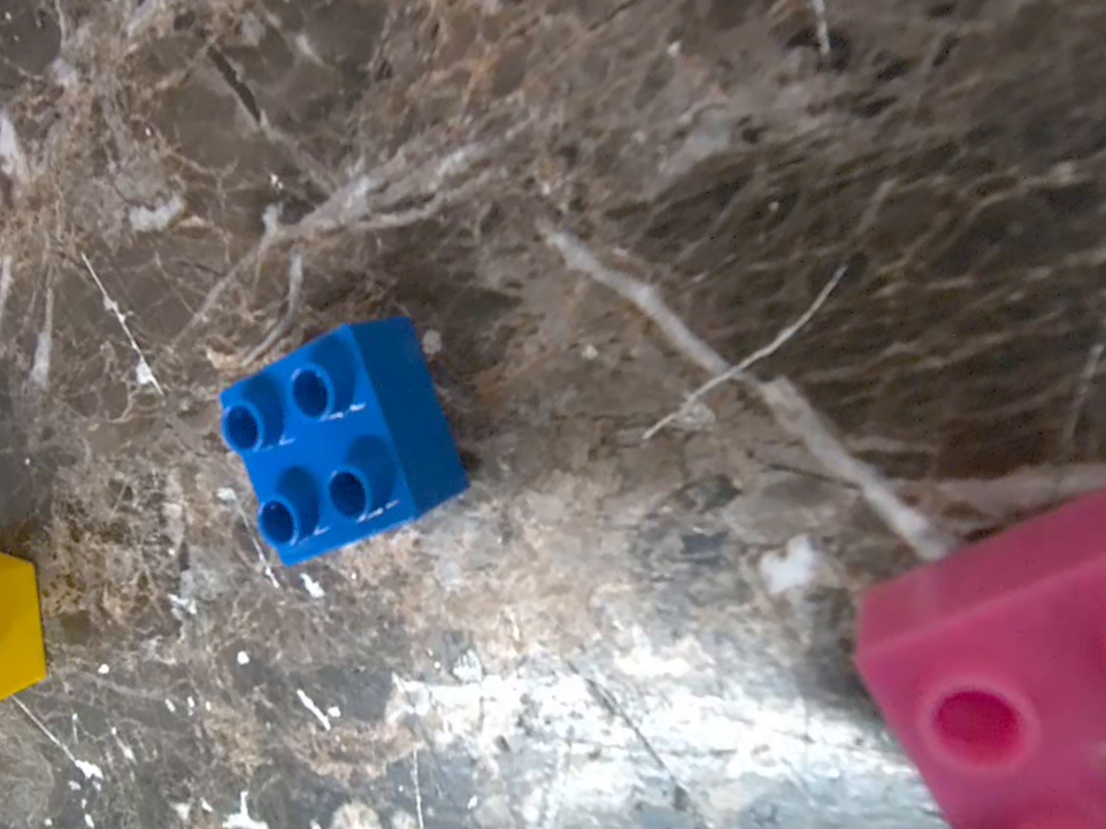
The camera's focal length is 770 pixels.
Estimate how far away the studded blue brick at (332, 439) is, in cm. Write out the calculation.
True size ≈ 3.6 cm
Edge pixels: (247, 471), (438, 401)
Size in the image = sqrt((438 - 247)^2 + (471 - 401)^2) = 203 px
Distance from the camera = focal length * true size / size in the image = 770 * 3.6 / 203 = 13.7 cm
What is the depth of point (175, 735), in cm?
19.6
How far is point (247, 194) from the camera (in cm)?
14.9
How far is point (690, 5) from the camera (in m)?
0.107
